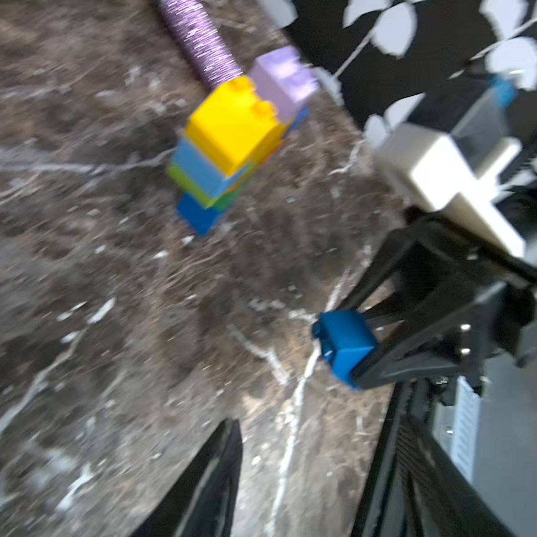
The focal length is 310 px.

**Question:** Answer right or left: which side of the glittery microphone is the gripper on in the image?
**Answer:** Right.

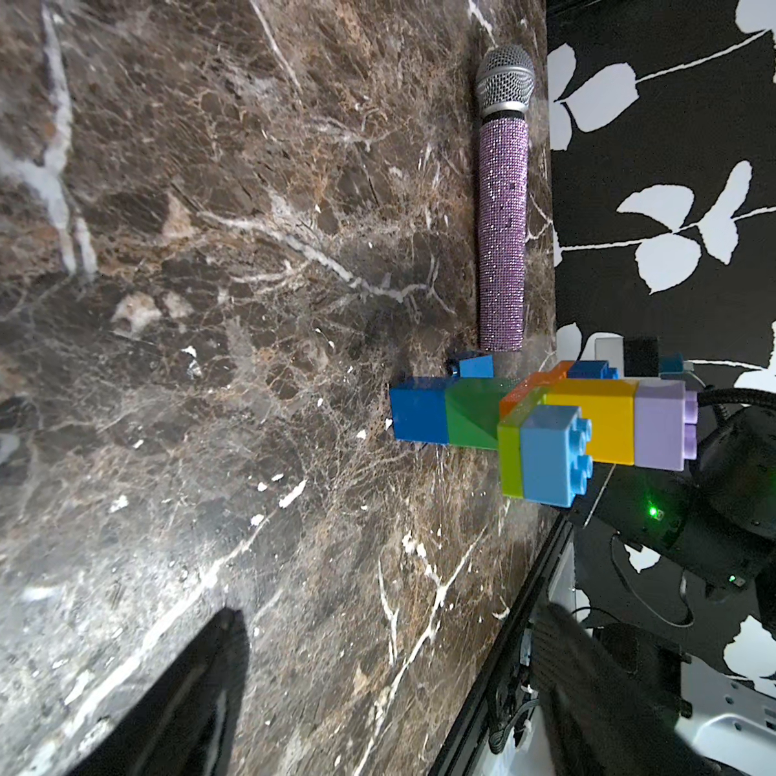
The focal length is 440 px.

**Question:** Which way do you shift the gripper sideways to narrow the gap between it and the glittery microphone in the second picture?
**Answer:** Right.

